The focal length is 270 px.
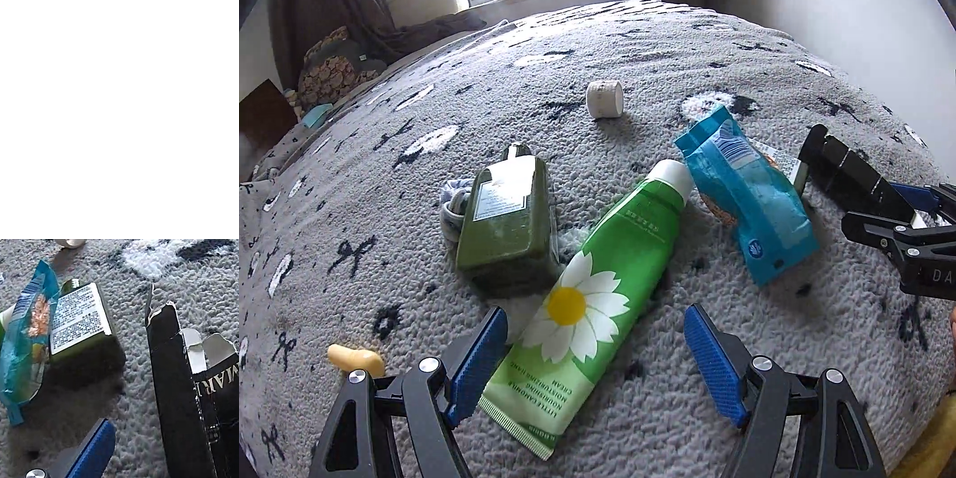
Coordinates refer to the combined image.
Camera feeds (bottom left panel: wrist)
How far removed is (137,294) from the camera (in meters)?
0.193

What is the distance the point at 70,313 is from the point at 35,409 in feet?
0.204

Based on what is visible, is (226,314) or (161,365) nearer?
(161,365)

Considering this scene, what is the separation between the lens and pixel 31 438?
0.152 m

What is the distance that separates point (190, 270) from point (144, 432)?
0.424 feet

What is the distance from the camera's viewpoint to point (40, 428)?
15.3 centimetres

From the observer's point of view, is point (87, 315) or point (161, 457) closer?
point (161, 457)

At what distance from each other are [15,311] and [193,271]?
0.131 meters

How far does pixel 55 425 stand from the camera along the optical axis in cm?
15.1

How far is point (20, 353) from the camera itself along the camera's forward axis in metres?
0.142

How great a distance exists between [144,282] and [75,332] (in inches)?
3.04

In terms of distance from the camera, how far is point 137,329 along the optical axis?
173 mm

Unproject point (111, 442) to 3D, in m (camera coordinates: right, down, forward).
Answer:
(-0.005, 0.036, 0.116)

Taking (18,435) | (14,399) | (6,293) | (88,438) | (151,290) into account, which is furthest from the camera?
(6,293)

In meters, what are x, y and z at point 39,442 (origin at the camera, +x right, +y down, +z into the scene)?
(-0.049, 0.047, 0.149)

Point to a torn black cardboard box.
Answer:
[224, 448]

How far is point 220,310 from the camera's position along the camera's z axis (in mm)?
162

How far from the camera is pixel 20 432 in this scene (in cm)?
15.7
